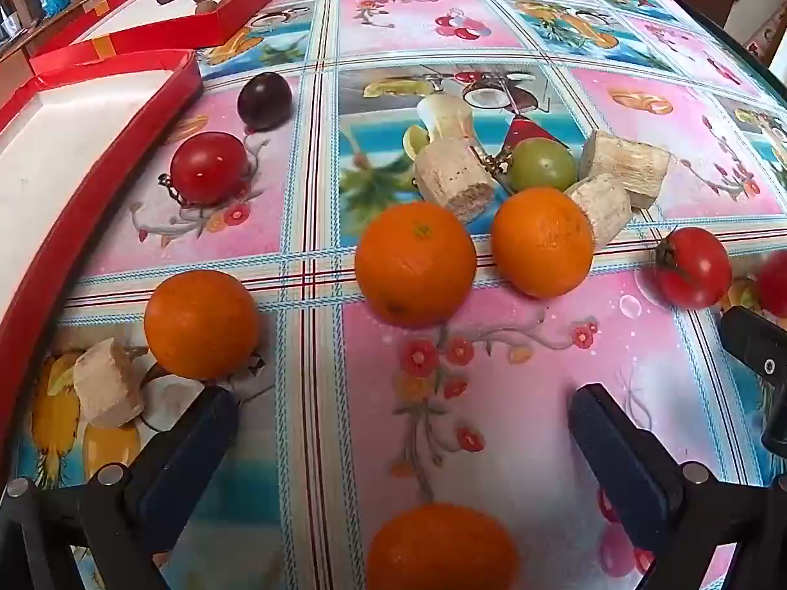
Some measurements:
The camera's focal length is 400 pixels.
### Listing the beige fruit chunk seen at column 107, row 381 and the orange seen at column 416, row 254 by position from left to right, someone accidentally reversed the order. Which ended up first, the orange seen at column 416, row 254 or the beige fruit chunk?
the orange

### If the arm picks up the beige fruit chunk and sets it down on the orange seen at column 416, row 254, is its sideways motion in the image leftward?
no

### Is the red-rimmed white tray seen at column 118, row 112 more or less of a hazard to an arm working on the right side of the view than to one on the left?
less

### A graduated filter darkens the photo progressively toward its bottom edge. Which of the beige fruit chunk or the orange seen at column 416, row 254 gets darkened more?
the beige fruit chunk

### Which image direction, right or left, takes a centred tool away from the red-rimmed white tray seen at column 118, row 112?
right

